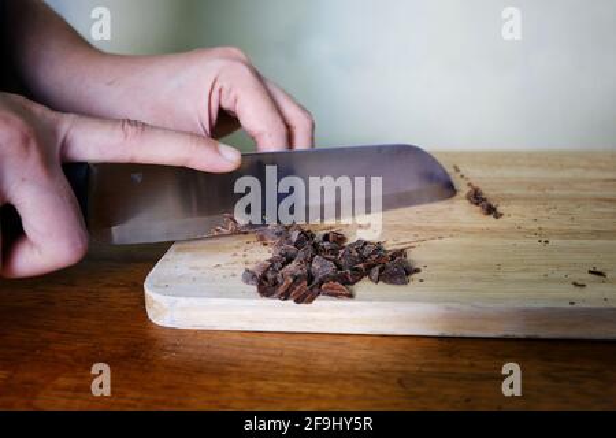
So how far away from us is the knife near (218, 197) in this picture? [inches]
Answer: Estimated at 18.0 inches.
